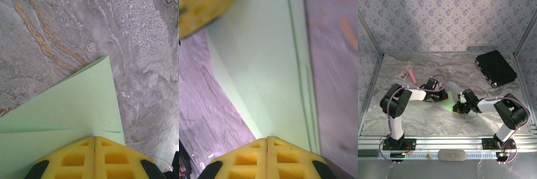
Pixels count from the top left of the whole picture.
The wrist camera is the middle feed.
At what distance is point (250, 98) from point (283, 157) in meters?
0.045

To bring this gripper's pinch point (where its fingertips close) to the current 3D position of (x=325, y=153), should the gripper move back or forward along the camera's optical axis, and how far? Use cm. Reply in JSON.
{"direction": "back", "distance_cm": 2.5}

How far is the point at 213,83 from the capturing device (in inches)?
5.49

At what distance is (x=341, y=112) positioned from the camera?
59mm

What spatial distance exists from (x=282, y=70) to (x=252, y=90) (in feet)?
0.099

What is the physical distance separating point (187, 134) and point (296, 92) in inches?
10.84

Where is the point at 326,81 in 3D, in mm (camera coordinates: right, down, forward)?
(24, -3, 61)

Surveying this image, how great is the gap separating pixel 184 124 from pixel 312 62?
28.0 cm

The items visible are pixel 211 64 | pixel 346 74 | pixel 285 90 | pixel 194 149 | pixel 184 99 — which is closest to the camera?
pixel 346 74

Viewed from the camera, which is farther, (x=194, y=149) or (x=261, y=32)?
(x=194, y=149)

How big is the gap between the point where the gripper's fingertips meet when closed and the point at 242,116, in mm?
32

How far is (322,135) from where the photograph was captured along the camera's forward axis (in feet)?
0.221

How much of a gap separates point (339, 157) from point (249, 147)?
0.140 feet

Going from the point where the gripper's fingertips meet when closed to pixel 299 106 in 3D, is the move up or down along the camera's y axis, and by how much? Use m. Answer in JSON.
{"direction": "up", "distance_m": 0.027}

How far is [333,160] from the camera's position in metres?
0.066

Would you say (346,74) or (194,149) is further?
(194,149)

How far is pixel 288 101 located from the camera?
3.04 inches

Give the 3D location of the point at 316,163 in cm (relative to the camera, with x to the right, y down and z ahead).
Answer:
(2.0, 3.1, 6.1)

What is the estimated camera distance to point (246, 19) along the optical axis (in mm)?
87

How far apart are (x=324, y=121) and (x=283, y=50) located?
0.127 feet

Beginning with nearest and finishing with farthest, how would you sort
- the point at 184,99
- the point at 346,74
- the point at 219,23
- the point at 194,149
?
the point at 346,74 < the point at 219,23 < the point at 184,99 < the point at 194,149

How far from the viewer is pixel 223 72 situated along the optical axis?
12.1cm

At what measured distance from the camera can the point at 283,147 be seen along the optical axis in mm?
76

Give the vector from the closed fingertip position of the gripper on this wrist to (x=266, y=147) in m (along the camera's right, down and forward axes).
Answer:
(0.000, -0.005, -0.017)

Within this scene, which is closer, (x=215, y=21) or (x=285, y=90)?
(x=285, y=90)

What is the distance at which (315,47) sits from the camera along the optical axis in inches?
2.40

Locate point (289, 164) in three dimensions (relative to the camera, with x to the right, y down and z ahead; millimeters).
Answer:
(9, 31, 60)
